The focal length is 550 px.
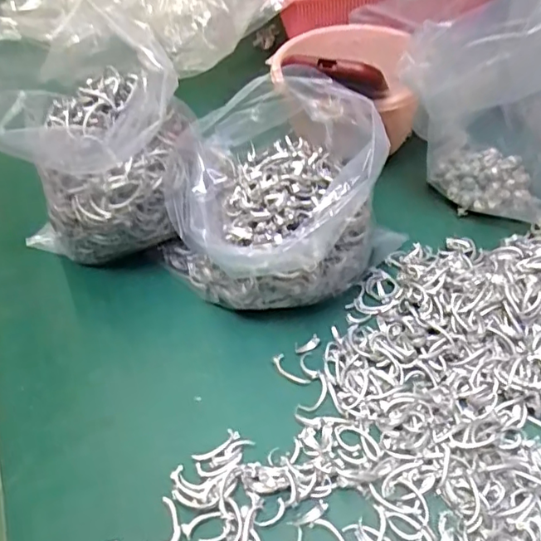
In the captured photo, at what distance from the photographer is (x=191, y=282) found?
0.44 meters

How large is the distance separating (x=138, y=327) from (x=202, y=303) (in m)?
0.05

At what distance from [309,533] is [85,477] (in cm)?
14.0

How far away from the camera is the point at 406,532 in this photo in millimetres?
304

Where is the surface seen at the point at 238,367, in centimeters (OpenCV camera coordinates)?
(-2.2, 6.8, 38.9)

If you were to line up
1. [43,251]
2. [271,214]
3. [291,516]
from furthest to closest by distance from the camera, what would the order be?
[43,251] → [271,214] → [291,516]

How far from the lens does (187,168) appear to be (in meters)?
0.40

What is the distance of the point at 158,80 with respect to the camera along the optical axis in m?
0.33

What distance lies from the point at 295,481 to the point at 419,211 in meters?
0.26

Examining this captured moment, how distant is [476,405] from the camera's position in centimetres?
35.1

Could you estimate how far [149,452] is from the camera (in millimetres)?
349

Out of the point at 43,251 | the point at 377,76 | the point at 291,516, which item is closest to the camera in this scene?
the point at 291,516

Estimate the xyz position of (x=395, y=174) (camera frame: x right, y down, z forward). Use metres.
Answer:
(0.112, -0.086, 0.497)

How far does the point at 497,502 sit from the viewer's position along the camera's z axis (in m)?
0.30

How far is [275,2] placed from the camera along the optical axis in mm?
600

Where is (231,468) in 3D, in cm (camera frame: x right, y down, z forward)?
(-2.4, 11.9, 33.3)

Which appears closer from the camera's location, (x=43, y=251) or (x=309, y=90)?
(x=309, y=90)

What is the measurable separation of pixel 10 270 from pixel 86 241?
0.09 metres

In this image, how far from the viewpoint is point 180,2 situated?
528mm

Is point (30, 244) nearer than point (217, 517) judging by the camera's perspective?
No

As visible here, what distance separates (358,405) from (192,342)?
5.10 inches

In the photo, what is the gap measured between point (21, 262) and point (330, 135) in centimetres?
28.0

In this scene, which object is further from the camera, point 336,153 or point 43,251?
point 43,251
